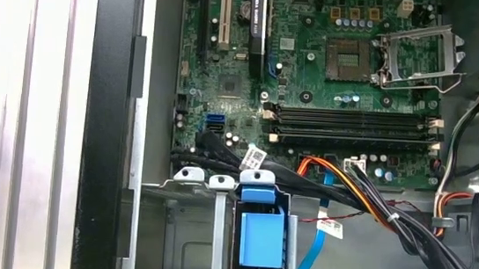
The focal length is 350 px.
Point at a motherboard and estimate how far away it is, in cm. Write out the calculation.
Pixel: (284, 57)
Edge pixels: (178, 72), (429, 78)
Size in the image = √((429 - 178)² + (78 - 72)²) = 251 px
Physical size ≈ 22.6 cm
Depth = focal length × physical size / size in the image = 350 × 22.6 / 251 = 31.5 cm
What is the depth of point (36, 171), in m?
0.337
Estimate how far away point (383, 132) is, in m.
0.315
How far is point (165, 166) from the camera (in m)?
0.290
